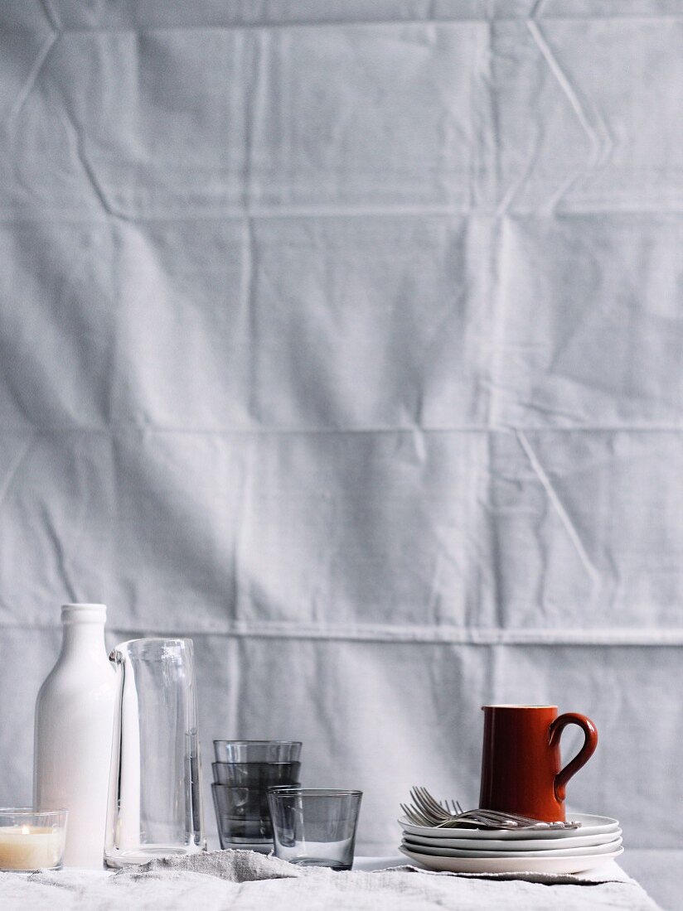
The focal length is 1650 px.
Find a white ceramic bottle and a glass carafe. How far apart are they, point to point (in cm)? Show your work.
White ceramic bottle: pixel (78, 734), depth ~ 150.7 cm
Glass carafe: pixel (154, 755), depth ~ 149.0 cm
Gap across the image ~ 7.4 cm
Depth gap = 150.7 - 149.0 = 1.7 cm
Straight-line distance = sqrt(gap across the image**2 + depth gap**2) = sqrt(7.4**2 + 1.7**2) = 7.6 cm
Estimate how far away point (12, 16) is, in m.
1.91
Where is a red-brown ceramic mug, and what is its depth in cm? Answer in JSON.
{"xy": [529, 759], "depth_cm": 149.2}
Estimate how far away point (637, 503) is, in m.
1.81
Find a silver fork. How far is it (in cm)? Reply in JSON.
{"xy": [470, 817], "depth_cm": 147.4}
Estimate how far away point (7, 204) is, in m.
1.91
